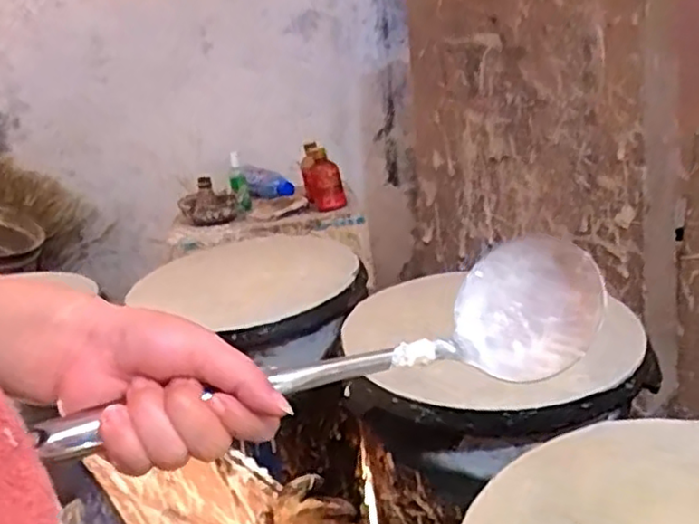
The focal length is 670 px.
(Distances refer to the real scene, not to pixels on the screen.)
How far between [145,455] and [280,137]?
1.79m

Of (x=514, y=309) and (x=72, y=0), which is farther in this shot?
(x=72, y=0)

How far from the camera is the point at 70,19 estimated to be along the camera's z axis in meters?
1.96

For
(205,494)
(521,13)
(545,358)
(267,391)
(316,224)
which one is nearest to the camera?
(267,391)

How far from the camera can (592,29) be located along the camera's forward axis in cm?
123.0

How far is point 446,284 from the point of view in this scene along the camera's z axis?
1.03 m

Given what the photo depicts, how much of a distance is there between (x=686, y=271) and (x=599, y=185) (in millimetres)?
335

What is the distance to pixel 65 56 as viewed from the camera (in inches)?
78.73

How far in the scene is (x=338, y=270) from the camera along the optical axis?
1.15 meters

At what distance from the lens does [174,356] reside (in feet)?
1.10

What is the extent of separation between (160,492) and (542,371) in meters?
0.79

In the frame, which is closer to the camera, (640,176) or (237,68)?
(640,176)

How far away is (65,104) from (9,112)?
0.17 m

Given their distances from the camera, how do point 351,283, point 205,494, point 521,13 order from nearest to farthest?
point 205,494
point 351,283
point 521,13

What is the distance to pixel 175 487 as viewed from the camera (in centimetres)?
97.7

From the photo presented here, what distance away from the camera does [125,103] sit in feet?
6.69

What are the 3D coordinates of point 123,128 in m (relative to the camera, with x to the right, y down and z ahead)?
(-0.676, -0.398, 2.063)

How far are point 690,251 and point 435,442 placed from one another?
0.97 m

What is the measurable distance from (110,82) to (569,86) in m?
1.34

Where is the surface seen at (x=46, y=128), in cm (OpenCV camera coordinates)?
(-90.5, -40.0, 206.9)

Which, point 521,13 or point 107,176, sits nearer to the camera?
point 521,13

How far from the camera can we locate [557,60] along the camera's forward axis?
4.292ft

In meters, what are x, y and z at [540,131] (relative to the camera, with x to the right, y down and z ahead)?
(0.399, -0.271, 1.389)
